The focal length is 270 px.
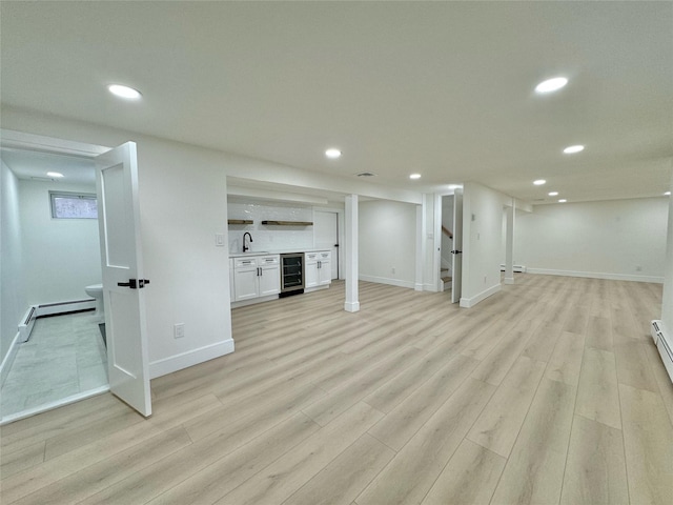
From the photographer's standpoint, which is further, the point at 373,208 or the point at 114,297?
the point at 373,208

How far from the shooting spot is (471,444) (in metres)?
1.67

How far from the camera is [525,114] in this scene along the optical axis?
6.27 ft

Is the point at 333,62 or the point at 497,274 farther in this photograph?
the point at 497,274

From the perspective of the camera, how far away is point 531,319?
4.04 m

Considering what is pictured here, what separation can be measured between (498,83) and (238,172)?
2.45m

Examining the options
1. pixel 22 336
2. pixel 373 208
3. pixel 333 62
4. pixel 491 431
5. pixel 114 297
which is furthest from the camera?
pixel 373 208

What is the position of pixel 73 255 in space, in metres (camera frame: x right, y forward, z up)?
(-4.41, 4.49, -0.04)

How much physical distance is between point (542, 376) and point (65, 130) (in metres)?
4.43

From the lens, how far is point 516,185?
4996mm

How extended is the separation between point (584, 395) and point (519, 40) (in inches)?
103

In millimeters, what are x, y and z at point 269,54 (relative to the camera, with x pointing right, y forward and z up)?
(-316, 1270, 939)

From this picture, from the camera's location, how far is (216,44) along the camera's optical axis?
47.5 inches

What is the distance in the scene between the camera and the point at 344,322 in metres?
3.93

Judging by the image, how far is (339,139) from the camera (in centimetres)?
244

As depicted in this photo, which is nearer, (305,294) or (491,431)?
(491,431)

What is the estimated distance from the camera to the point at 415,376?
2.47 meters

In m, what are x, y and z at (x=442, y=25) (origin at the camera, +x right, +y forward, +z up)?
(0.43, 1.09, 0.92)

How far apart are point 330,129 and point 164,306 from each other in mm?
2194

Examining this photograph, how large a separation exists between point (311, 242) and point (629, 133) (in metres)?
5.57

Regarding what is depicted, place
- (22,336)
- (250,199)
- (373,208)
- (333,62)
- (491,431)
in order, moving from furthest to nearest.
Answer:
(373,208) → (250,199) → (22,336) → (491,431) → (333,62)

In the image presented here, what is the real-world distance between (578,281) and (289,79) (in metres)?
8.77

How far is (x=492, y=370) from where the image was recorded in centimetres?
255
